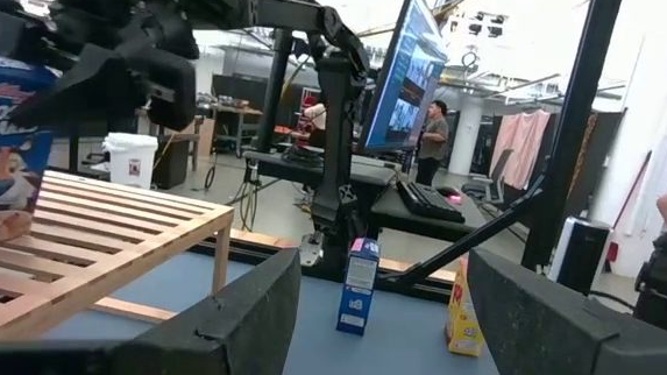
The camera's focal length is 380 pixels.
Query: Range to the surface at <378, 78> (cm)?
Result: That's 95.5 centimeters.
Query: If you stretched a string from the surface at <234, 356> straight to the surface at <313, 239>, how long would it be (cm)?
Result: Around 74.9 centimeters, point to point.
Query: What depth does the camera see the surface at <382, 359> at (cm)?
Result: Roughly 49.2 centimeters from the viewpoint.
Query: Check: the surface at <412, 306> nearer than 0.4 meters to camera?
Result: no
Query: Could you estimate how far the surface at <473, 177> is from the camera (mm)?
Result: 4940 millimeters or so.
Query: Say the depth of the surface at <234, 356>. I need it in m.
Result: It's 0.062 meters away.
